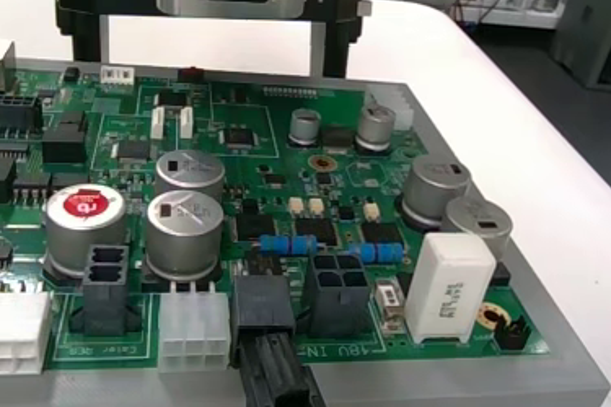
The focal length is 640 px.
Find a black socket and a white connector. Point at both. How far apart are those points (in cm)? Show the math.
Black socket: at (258, 295), depth ≈ 13.2 cm
White connector: at (194, 332), depth ≈ 12.5 cm
Offset in the image plane ≈ 1.3 cm
Depth offset = 13.2 - 12.5 = 0.7 cm
Total distance = sqrt(offset in the image plane^2 + depth offset^2) = sqrt(1.3^2 + 0.7^2) = 1.5 cm
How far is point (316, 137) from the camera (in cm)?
21.9
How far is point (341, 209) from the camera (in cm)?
18.4
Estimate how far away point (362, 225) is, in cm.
18.0
